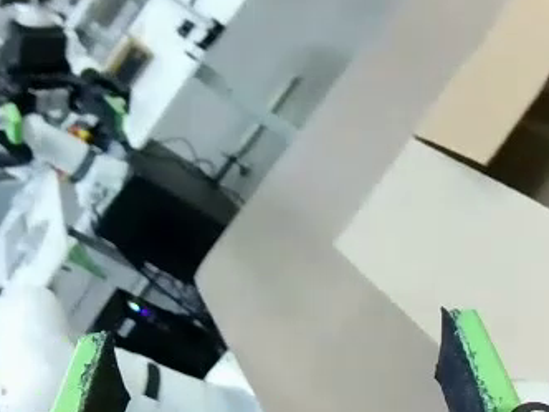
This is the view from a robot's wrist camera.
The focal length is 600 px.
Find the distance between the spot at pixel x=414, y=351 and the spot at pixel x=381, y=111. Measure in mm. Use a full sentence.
As the crow flies, the spot at pixel x=414, y=351 to the spot at pixel x=381, y=111 is 346 mm.
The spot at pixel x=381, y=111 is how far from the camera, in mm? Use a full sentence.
Seen from the camera, the spot at pixel x=381, y=111 lies at a depth of 780 mm.
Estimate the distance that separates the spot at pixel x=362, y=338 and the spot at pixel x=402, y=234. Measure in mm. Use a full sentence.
Going straight from the spot at pixel x=362, y=338 to the spot at pixel x=402, y=234 covers 171 mm.
